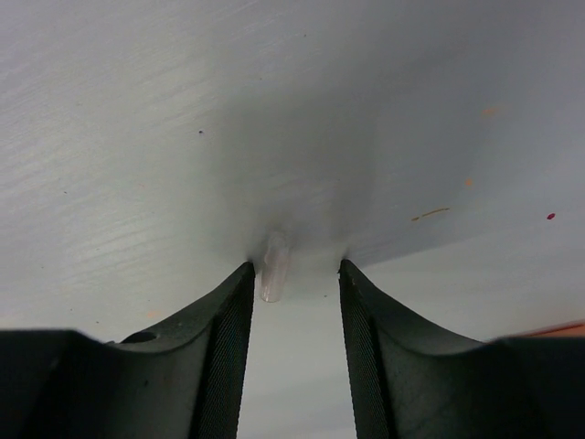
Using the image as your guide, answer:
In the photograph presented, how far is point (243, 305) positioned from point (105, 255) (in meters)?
0.067

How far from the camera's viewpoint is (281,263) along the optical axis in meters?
0.148

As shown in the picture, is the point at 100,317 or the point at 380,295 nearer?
the point at 380,295

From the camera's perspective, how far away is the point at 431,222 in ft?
0.433

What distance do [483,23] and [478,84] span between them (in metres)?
0.016

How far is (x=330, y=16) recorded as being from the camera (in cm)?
8.4

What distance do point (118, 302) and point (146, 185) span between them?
78 mm

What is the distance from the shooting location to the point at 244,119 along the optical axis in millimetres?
103

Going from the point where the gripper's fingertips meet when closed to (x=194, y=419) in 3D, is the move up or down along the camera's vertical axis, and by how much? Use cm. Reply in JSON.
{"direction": "down", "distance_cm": 2.0}

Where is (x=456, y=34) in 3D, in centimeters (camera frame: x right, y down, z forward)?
(3.9, -4.6, 8.7)

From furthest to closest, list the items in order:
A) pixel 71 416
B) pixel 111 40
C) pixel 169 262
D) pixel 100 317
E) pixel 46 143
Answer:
pixel 100 317 → pixel 169 262 → pixel 46 143 → pixel 111 40 → pixel 71 416

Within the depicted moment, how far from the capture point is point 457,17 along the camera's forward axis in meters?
0.084

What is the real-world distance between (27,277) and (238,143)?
120 millimetres

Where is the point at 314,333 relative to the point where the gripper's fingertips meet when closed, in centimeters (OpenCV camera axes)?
(1.1, 4.1, 3.9)

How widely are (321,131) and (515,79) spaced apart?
0.054 m

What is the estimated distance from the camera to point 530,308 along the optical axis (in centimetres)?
17.3

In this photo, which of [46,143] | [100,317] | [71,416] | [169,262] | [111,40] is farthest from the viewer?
[100,317]

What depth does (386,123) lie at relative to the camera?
0.340ft

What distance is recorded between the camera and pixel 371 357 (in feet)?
0.249

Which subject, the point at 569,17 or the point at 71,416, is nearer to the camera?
the point at 71,416

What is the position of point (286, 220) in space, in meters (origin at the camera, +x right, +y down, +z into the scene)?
(-0.004, 0.000, 0.131)

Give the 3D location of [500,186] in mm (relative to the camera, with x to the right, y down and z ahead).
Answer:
(68, -12, 120)

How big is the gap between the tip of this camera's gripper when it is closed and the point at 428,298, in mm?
67

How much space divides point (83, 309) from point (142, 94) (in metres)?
0.125

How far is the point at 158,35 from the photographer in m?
0.087

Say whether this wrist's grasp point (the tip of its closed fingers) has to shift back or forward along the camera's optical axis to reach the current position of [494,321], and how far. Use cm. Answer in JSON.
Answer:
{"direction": "forward", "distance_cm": 3.3}

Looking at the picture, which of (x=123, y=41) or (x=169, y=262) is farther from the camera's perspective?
(x=169, y=262)
